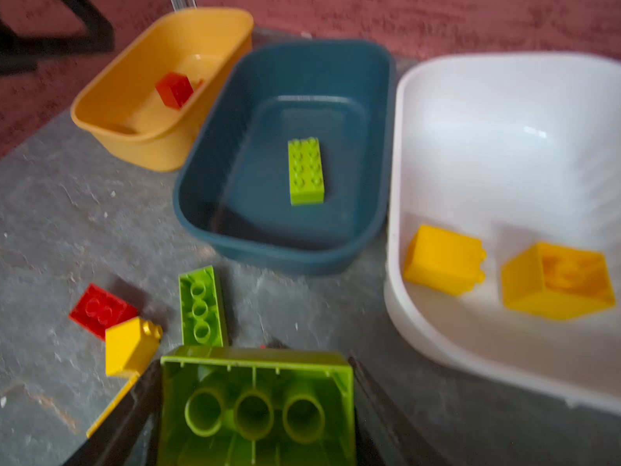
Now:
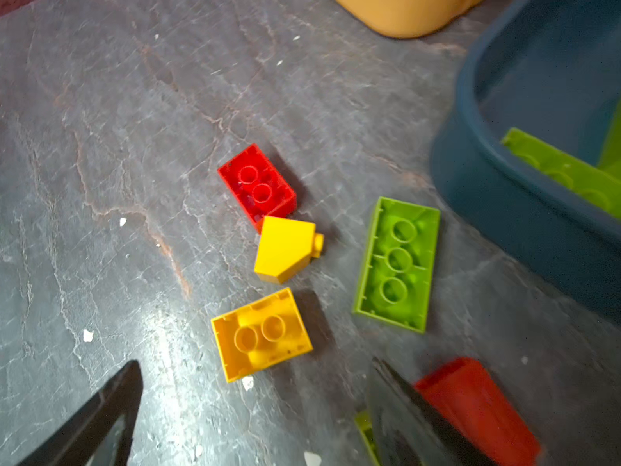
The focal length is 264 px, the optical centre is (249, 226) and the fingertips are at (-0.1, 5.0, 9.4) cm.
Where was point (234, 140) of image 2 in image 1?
[85, 284]
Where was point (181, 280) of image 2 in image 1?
[66, 419]
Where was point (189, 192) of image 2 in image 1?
[58, 342]
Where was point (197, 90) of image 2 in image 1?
[48, 260]
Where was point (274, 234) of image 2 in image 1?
[113, 339]
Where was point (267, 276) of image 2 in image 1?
[118, 372]
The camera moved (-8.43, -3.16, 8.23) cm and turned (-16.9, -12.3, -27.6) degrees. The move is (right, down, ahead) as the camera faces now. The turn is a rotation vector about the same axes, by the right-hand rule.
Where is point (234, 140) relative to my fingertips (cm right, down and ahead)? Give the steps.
Match in image 1: (85, 284)
Lens distortion: small
Corrected for the turn = (85, 284) rotated by (16.9, 12.3, 27.6) degrees = (162, 143)
Shift in x = 162 - 234 = -72 px
Pixels from centre = 162 - 249 = -87 px
Depth = (focal length × move right - pixels from centre × move ahead) / shift = (264 × (-8.43) - (-87) × 8.23) / (-72) = (-2225.52 - (-716.01)) / (-72) = -1509.51 / (-72) = 21.0 cm
Right of the camera ≈ -1.2 cm
Down from the camera ≈ -6.4 cm
Offset = (right, down, depth) - fingertips = (-1.2, -6.4, 21.0) - (-0.1, 5.0, 9.4) = (-1.1, -11.4, 11.6) cm
Is that point where the fingertips would close? no
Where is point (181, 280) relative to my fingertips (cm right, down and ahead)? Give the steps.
Match in image 1: (66, 419)
Lens distortion: small
Corrected for the turn = (66, 419) rotated by (16.9, 12.3, 27.6) degrees = (116, 238)
Shift in x = 116 - 181 = -65 px
Pixels from centre = 116 - 249 = -133 px
Depth = (focal length × move right - pixels from centre × move ahead) / shift = (264 × (-8.43) - (-133) × 8.23) / (-65) = (-2225.52 - (-1094.59)) / (-65) = -1130.93 / (-65) = 17.4 cm
Right of the camera ≈ -4.5 cm
Down from the camera ≈ 3.4 cm
Offset = (right, down, depth) - fingertips = (-4.5, 3.4, 17.4) - (-0.1, 5.0, 9.4) = (-4.4, -1.6, 8.0) cm
Is that point where the fingertips would close? no
